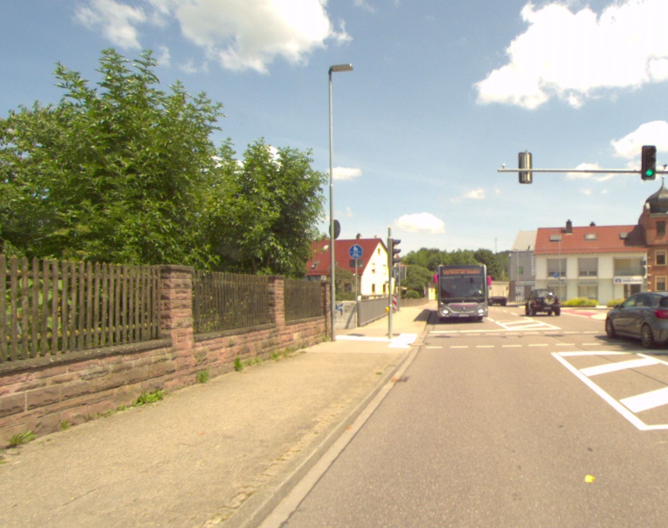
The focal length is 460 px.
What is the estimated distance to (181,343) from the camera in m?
7.66

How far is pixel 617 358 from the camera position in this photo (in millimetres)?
9224

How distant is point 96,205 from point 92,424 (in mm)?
3019

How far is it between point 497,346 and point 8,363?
420 inches

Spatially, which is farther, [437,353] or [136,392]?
[437,353]

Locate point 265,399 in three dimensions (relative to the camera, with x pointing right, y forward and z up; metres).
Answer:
(-0.92, 7.46, -2.07)

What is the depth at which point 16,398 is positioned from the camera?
17.4 feet

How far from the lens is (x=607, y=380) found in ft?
23.2

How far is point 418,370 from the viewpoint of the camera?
9795mm

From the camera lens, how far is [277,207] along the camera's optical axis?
11.5 meters

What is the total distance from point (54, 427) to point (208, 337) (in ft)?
10.5

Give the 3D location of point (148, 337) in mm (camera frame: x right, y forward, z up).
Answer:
(-2371, 7262, -1044)

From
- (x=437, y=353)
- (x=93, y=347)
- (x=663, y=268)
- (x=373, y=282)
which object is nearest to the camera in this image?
(x=93, y=347)

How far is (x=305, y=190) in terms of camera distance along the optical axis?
12.0 meters

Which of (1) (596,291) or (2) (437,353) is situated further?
(1) (596,291)

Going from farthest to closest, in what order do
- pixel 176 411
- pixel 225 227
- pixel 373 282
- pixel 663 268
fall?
pixel 373 282, pixel 663 268, pixel 225 227, pixel 176 411

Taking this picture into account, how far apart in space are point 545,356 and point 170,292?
7.88 m

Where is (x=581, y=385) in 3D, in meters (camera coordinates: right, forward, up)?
(4.12, 6.91, -2.03)

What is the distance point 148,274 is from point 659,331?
10.2m

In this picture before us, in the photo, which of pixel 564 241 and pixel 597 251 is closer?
pixel 597 251

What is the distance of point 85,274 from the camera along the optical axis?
7.19 meters

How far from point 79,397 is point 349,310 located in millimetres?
13754

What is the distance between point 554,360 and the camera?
9.65 meters
